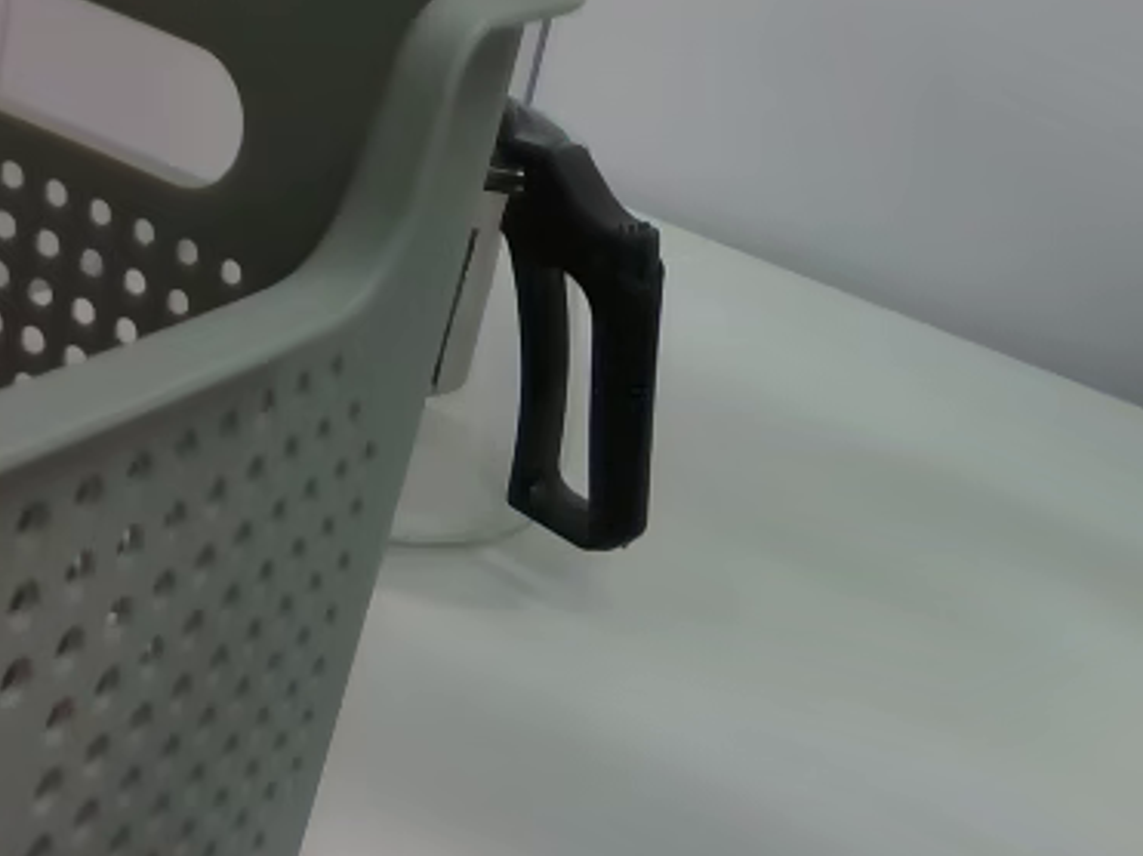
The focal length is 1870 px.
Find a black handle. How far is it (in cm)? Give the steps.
Location: (565, 229)
Endpoints: (576, 146), (591, 550)
Span in the image = √((591 − 576)² + (550 − 146)²) = 404 px
Actual span ≈ 10.9 cm
Distance = focal length × actual span / span in the image = 1870 × 10.9 / 404 = 50.5 cm
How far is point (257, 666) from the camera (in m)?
0.288
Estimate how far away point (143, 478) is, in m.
0.227
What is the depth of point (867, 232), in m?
0.898
